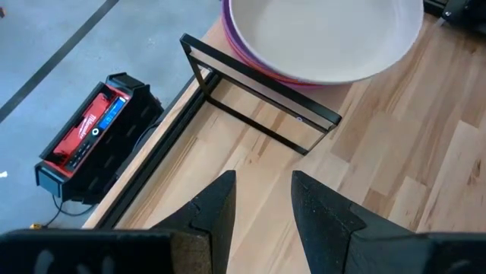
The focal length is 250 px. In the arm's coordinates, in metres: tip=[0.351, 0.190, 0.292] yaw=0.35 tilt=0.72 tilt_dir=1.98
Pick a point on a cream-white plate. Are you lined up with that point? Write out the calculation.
Cream-white plate: pixel (328, 42)
Spot straight below the gripper: (261, 219)
Gap right in the image: about 0.075 m
Gap up in the image: about 0.173 m
Image right, in the arm's axes = (cos(yaw), sin(yaw)) = (cos(0.35), sin(0.35)) = (0.939, 0.343)
Image up, in the arm's axes = (-sin(yaw), cos(yaw)) = (-0.343, 0.939)
Move = gap right * image right + gap up * image up = 0.075 * (0.939, 0.343) + 0.173 * (-0.343, 0.939) = (0.011, 0.188) m
Goal = tip + move = (0.351, 0.190) + (0.011, 0.188) = (0.362, 0.378) m
Distance to move = sqrt(0.011^2 + 0.188^2) = 0.188 m
Lined up (within 0.02 m)? 0.188 >= 0.02, so no
